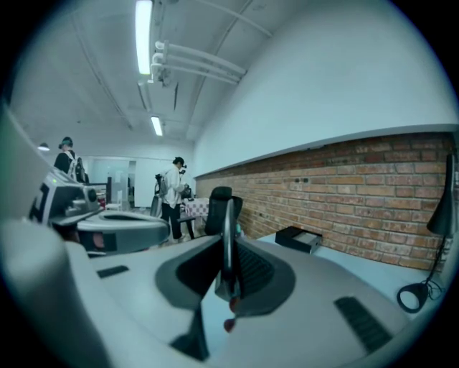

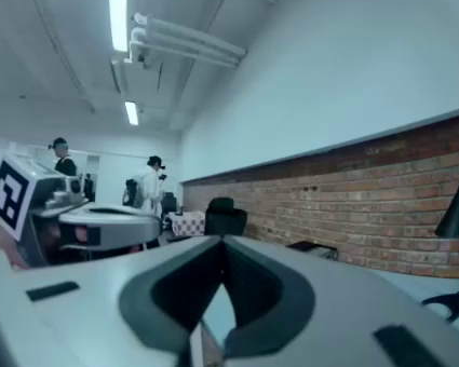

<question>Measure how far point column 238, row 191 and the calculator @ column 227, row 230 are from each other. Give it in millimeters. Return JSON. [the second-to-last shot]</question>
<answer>{"estimate_mm": 1378}</answer>
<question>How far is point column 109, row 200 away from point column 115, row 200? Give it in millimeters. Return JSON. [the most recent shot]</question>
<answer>{"estimate_mm": 156}</answer>
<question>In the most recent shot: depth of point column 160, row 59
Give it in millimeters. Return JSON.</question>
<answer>{"estimate_mm": 1929}</answer>
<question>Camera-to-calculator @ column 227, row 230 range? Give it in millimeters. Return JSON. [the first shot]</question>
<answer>{"estimate_mm": 105}</answer>
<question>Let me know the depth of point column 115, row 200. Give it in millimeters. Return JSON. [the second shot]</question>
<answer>{"estimate_mm": 3983}</answer>
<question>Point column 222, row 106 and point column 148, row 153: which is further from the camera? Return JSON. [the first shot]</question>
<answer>{"estimate": "point column 148, row 153"}</answer>
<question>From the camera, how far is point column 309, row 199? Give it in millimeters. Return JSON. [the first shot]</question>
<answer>{"estimate_mm": 646}</answer>
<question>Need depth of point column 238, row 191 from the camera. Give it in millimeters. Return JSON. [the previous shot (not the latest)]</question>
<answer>{"estimate_mm": 1475}</answer>
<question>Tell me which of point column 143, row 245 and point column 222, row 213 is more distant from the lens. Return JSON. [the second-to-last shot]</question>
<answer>{"estimate": "point column 222, row 213"}</answer>
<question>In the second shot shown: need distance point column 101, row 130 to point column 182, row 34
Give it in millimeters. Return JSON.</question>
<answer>{"estimate_mm": 4029}</answer>
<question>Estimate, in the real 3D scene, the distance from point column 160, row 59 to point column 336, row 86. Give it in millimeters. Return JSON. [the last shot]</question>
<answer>{"estimate_mm": 2528}</answer>
